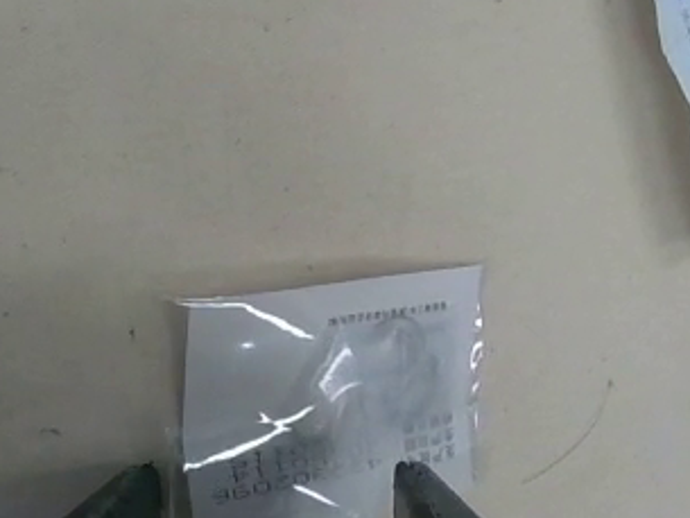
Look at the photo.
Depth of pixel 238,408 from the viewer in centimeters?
Around 15.1cm.
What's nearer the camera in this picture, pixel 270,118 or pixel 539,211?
Pixel 270,118.
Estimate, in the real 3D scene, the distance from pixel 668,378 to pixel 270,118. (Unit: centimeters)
Around 11.9cm.
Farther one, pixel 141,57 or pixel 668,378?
Pixel 668,378.
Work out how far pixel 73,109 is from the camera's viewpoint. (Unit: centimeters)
Around 13.2cm.
